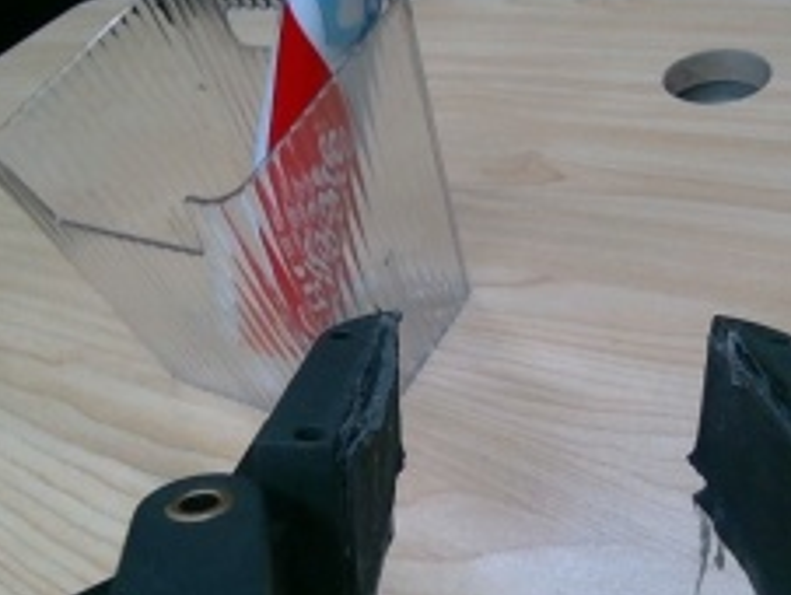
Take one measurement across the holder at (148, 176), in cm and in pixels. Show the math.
True size ≈ 12.4 cm
Edges: (45, 234), (439, 152)
Apparent size = √((439 − 45)² + (234 − 152)²) = 402 px
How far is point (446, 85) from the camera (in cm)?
40.8
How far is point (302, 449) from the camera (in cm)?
7.2
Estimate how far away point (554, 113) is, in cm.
36.7
